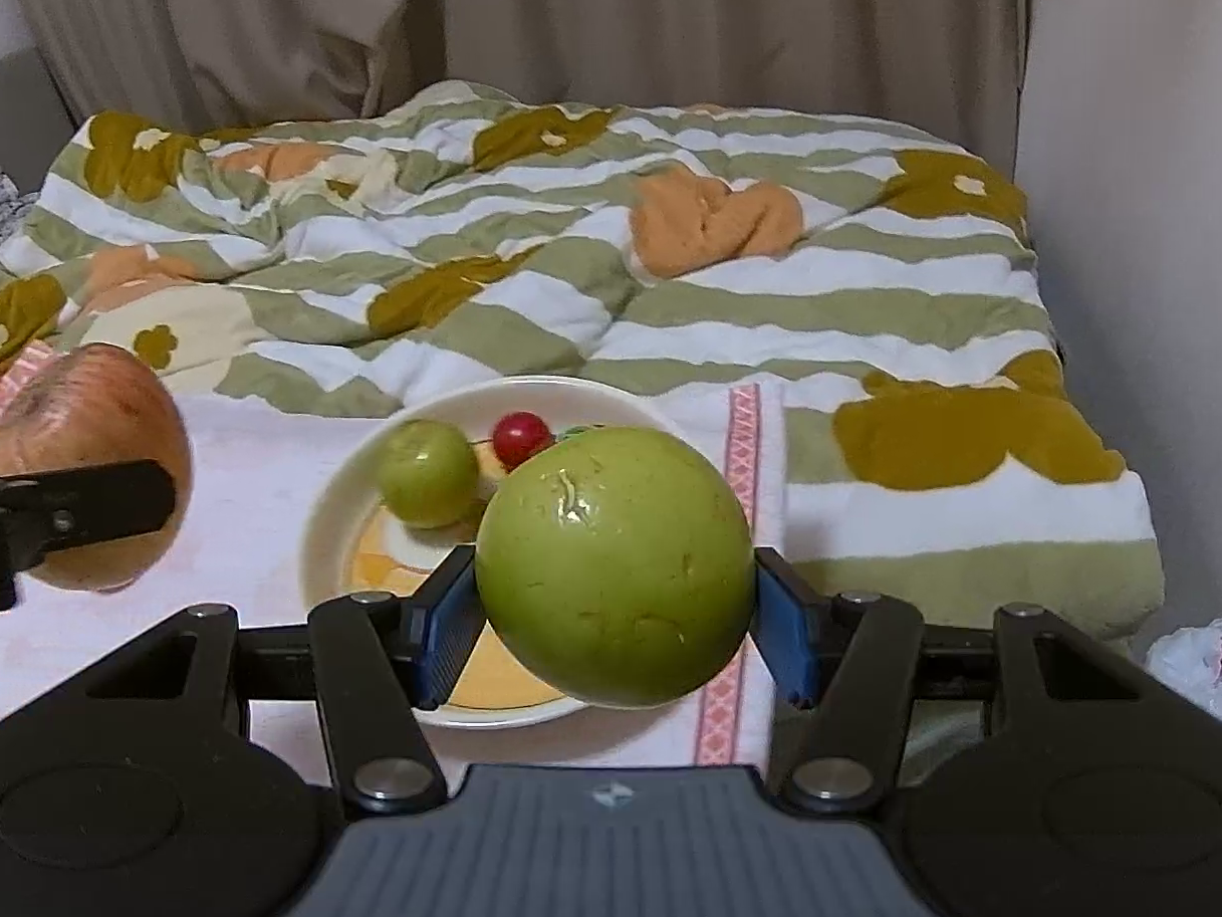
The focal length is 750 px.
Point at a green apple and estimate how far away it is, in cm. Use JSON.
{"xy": [613, 547], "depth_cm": 11.5}
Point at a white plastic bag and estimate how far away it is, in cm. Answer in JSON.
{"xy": [1221, 666], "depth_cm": 46.4}
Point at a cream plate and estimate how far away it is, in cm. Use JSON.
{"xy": [356, 547], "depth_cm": 35.9}
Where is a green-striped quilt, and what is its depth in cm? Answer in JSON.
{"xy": [256, 262], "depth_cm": 100.1}
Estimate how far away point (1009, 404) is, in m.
0.505
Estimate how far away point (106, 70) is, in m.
1.393
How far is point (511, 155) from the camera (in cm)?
116.7
